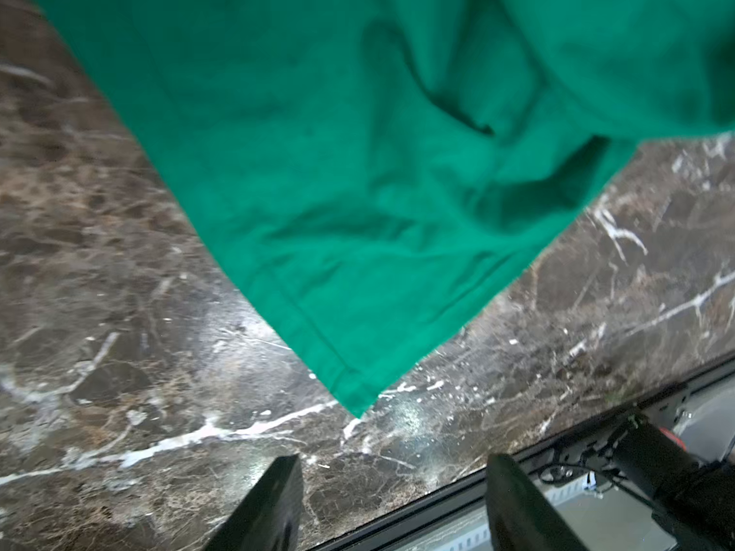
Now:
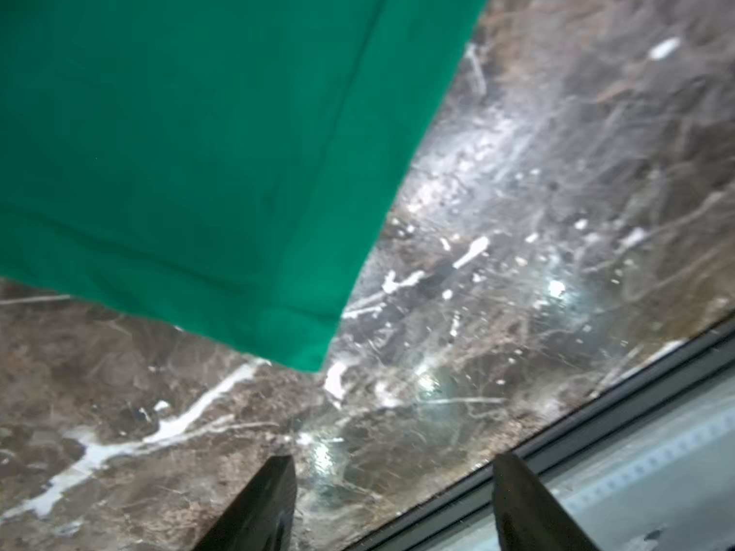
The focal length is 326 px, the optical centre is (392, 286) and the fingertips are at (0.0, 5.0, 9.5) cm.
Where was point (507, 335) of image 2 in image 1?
[432, 429]
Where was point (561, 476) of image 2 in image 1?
[421, 538]
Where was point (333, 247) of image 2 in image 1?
[393, 366]
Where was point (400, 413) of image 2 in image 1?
[366, 459]
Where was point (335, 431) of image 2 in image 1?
[329, 459]
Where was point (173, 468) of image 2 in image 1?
[230, 456]
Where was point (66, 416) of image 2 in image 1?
[217, 402]
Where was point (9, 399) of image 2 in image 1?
[204, 383]
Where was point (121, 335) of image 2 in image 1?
[286, 370]
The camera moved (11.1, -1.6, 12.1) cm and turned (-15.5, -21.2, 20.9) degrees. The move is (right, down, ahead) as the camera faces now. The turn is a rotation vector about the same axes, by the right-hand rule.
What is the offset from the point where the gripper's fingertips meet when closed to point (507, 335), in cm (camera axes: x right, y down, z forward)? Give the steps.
In image 1: (432, 429)
Lens distortion: small
Without the rotation = (432, 429) rotated by (15.5, 21.2, -20.9) degrees = (595, 299)
Shift in x = 595 − 507 = 88 px
Pixels from centre = 595 − 392 = 203 px
Depth = (focal length × move right − pixels from centre × move ahead) / shift = (326 × 11.1 − 203 × 12.1) / 88 = (3618.6 − 2456.3) / 88 = 1162.3 / 88 = 13.2 cm
Right of the camera = (x − centre x) × depth / focal length = (507 − 392) × 13.2 / 326 = 4.7 cm
Down from the camera = (y − centre y) × depth / focal length = (335 − 286) × 13.2 / 326 = 2.0 cm
From the fingertips = (right, down, depth) − fingertips = (4.7, 2.0, 13.2) − (0.0, 5.0, 9.5) = (4.7, -3.0, 3.7) cm
Between the fingers? no
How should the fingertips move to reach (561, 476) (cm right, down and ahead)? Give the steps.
In image 1: (421, 538)
Lens distortion: small, but non-square pixels can throw off triangulation
Depth by eye ≈ 21.9 cm
Right of the camera ≈ 11.4 cm
Down from the camera ≈ 12.0 cm
From the fingertips = (right, down, depth) − fingertips = (11.4, 12.0, 21.9) − (0.0, 5.0, 9.5) = (11.4, 7.0, 12.4) cm
Between the fingers? no
